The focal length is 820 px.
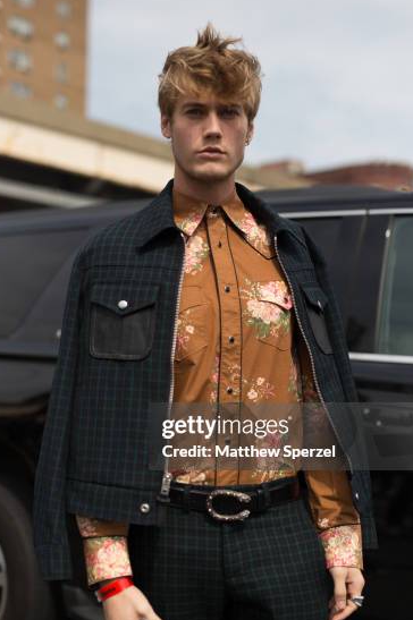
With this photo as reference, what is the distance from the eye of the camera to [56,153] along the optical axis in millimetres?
27168

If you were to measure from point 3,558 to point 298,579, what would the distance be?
1804 millimetres

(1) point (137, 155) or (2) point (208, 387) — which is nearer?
(2) point (208, 387)

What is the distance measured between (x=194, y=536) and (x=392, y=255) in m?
1.47

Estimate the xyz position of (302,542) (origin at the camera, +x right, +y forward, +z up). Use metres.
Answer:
(0.20, 1.75, -0.50)

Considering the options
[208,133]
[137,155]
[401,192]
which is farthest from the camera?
[137,155]

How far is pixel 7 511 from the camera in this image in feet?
10.4

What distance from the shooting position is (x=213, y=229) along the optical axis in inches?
71.6

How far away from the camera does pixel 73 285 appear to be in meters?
1.78

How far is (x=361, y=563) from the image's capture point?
179 cm

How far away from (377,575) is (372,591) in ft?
0.18

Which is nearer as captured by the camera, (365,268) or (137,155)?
(365,268)

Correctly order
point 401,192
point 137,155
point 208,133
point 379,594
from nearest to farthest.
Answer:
point 208,133 < point 379,594 < point 401,192 < point 137,155

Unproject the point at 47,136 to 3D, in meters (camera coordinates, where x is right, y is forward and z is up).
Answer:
(-5.20, 26.95, 5.67)

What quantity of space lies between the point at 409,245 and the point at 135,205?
1210 mm

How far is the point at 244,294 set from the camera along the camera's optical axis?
175 cm

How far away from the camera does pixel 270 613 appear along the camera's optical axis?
5.45ft

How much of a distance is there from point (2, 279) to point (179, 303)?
2.10m

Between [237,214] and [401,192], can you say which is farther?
[401,192]

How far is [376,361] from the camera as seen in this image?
266 cm

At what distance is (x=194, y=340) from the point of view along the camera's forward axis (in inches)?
66.9

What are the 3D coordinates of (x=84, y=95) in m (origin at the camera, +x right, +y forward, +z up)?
(-11.47, 77.71, 20.16)

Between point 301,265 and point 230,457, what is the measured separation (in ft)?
1.52
